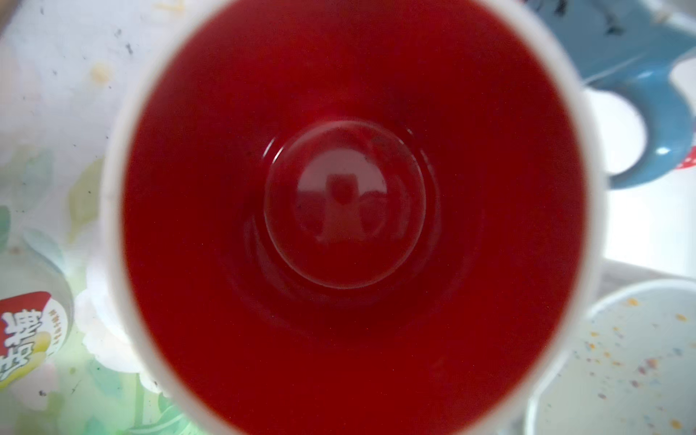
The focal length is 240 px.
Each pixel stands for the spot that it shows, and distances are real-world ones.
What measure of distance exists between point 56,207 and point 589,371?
0.33 m

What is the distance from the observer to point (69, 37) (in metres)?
0.15

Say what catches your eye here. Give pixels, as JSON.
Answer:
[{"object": "red label", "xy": [23, 327]}]

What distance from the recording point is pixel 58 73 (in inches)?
6.09

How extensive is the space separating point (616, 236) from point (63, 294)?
0.38 m

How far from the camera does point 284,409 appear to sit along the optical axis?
0.05 metres

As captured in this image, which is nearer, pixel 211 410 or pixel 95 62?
pixel 211 410

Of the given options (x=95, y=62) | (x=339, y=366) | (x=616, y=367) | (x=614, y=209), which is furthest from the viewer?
(x=614, y=209)

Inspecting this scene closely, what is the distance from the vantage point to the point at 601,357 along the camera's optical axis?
128 mm

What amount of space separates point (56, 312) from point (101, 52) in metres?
0.16

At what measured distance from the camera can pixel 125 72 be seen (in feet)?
0.52

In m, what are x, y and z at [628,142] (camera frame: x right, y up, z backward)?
(0.203, 0.044, -0.171)

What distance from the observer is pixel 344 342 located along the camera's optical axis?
8.8 cm

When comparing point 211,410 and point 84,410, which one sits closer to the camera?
point 211,410

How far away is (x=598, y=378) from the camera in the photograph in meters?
0.12

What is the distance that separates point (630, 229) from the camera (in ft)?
0.58

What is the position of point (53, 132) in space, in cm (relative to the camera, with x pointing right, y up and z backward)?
(-18.3, 4.6, -15.7)

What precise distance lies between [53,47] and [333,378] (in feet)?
0.80
